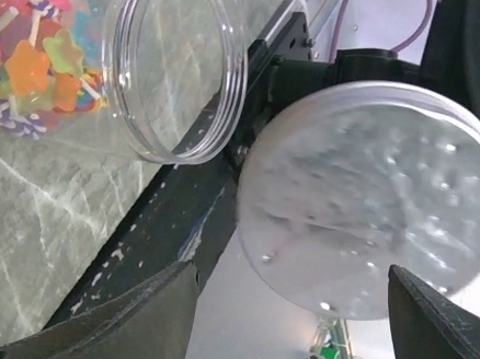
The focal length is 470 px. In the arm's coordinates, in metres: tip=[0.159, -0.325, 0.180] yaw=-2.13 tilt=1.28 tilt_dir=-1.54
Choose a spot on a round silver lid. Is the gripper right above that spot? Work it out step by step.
Round silver lid: pixel (374, 193)
Where the gripper would land: (253, 267)
Offset right in the picture ≈ 0.008 m
Offset up in the picture ≈ 0.027 m
Picture right, in the arm's axes = (cos(yaw), sin(yaw)) = (cos(-2.13), sin(-2.13)) = (-0.531, -0.848)
Picture up, in the arm's axes = (-sin(yaw), cos(yaw)) = (0.848, -0.531)
Move = offset right * picture right + offset up * picture up = 0.008 * (-0.531, -0.848) + 0.027 * (0.848, -0.531) = (0.019, -0.021) m
New position = tip + move = (0.159, -0.325) + (0.019, -0.021) = (0.178, -0.346) m
Distance to move = sqrt(0.019^2 + (-0.021)^2) = 0.028 m
Lined up (within 0.02 m)? 0.028 >= 0.02, so no
